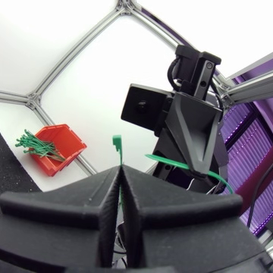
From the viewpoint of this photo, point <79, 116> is 0.83 metres away.
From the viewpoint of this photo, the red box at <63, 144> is 0.71 metres away.
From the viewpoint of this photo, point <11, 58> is 0.50 metres away.
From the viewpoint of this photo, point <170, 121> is 0.15 metres away.
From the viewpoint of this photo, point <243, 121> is 2.37 metres away.
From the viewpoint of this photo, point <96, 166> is 0.85 metres away.
